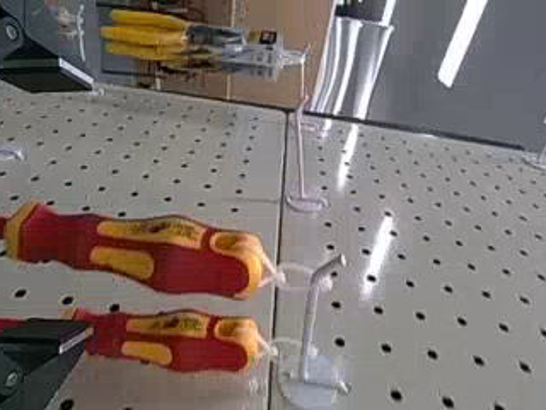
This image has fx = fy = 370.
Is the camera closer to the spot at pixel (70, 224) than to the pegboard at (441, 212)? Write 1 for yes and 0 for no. 1
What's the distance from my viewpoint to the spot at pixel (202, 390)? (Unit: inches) Approximately 7.4 in
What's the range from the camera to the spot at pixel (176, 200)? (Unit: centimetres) Approximately 31.4 cm
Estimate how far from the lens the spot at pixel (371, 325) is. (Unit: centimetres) Approximately 24.0 cm
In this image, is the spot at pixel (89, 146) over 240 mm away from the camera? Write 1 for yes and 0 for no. 1
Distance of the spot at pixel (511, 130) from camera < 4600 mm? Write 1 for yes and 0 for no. 1
